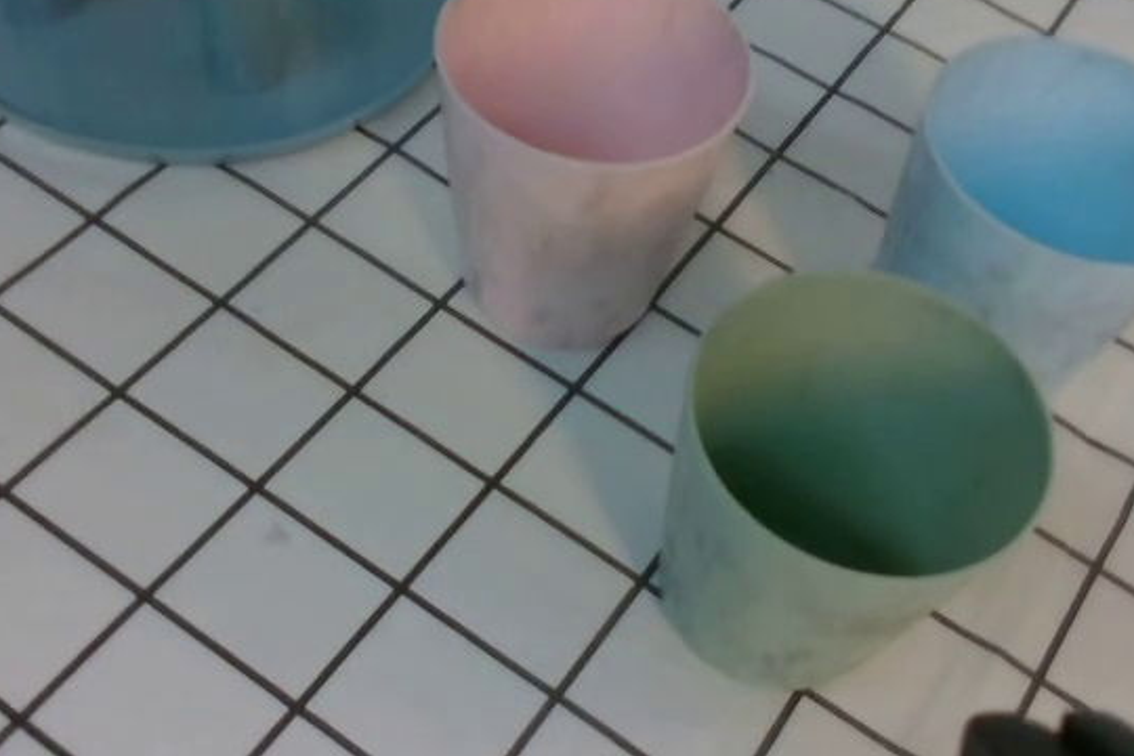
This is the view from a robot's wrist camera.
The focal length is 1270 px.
(1) In the real world, how wide is the green cup at <853, 477>? I need it in centimetres. Return JSON.
Solution: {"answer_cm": 9.6}
